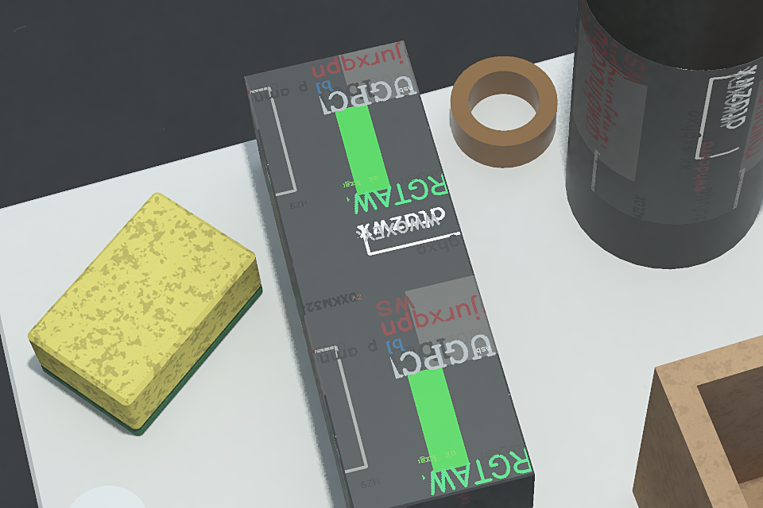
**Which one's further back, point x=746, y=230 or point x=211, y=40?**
Point x=211, y=40.

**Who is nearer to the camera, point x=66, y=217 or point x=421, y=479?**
Point x=421, y=479.

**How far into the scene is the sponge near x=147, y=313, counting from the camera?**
0.806 metres.

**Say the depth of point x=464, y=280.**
0.765 metres.

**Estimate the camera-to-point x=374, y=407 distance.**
0.741 metres.

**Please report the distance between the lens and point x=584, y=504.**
0.793 metres.

